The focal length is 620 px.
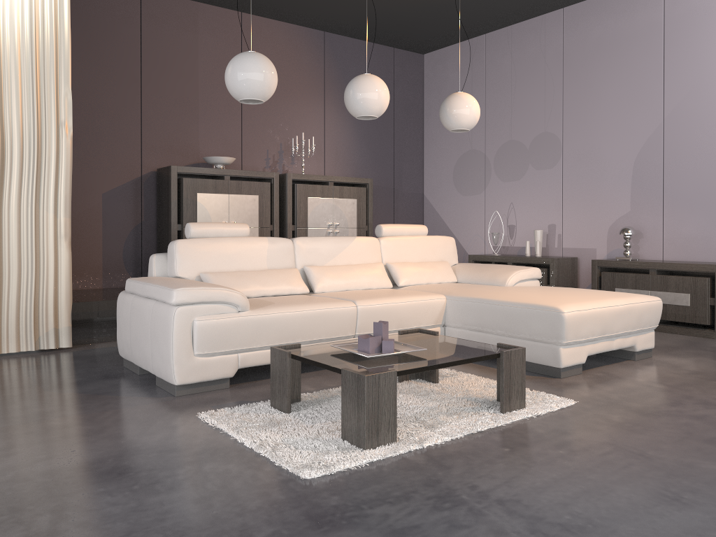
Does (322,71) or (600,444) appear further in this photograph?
(322,71)

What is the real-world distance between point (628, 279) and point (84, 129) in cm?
477

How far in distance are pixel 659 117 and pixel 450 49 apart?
9.07 ft

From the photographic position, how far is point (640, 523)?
1.70m

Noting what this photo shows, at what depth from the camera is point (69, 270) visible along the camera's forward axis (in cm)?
420

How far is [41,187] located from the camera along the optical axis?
4101mm

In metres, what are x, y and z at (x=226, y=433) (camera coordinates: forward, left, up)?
(2.46, 0.52, -0.77)

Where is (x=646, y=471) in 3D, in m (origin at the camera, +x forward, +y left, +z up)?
(2.06, -0.96, -0.78)

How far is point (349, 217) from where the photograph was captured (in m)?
6.53

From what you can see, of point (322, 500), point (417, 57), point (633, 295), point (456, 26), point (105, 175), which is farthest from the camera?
point (417, 57)

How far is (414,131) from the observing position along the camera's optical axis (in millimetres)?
7616

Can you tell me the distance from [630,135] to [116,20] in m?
4.69

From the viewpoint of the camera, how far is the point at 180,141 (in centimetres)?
584

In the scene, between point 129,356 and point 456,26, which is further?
point 456,26

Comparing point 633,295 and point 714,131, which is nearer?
point 633,295

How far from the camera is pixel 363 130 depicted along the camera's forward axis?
7.15m

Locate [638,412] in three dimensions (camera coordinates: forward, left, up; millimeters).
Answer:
(2731, -1238, -772)

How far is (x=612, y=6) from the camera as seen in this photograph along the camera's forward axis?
18.6 ft

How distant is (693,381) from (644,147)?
2.74 metres

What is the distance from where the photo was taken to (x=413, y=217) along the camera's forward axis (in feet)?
25.0

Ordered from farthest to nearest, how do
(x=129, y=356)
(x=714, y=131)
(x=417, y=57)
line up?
(x=417, y=57), (x=714, y=131), (x=129, y=356)

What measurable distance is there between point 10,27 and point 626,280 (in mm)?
4913

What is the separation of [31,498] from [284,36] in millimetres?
5488
